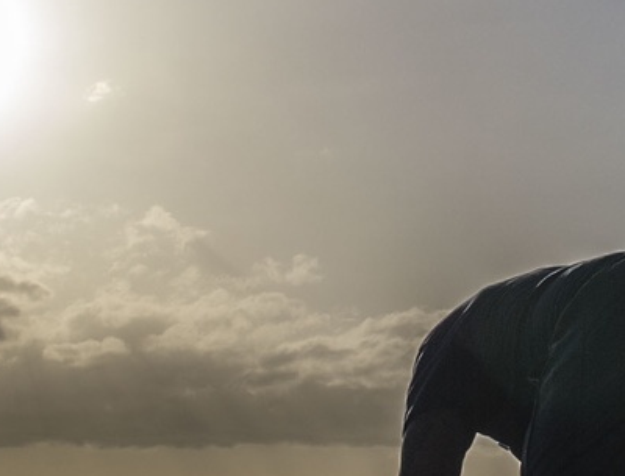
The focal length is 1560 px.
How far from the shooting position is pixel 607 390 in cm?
400

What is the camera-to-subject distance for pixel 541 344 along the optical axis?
15.0 feet

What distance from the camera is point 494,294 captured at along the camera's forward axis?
195 inches

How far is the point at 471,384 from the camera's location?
5.13m

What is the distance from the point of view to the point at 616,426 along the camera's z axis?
3.96 metres

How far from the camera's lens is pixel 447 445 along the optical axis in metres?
5.22

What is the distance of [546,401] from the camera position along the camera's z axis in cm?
412
